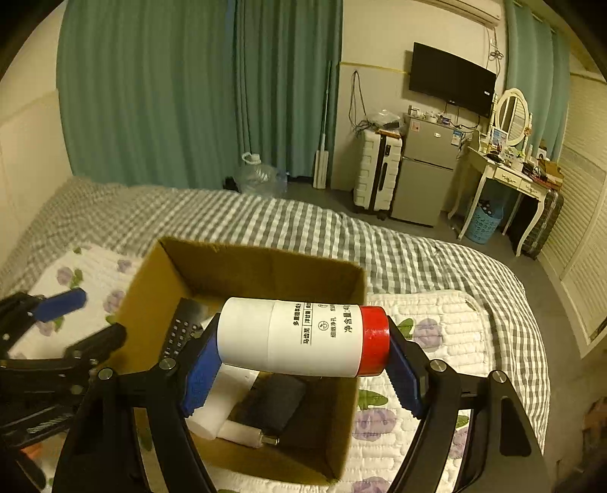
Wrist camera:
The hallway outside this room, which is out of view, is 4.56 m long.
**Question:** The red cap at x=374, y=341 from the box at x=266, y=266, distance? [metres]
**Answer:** 0.151 m

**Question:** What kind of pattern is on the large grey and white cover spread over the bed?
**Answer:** A checkered pattern

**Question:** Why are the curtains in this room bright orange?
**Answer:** The curtains aren't orange; they are a green-teal colour.

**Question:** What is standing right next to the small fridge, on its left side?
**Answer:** A white suitcase is standing next to the fridge.

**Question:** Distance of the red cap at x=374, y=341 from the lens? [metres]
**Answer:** 0.091 m

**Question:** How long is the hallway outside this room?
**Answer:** The hallway outside this room is 4.56 m long.

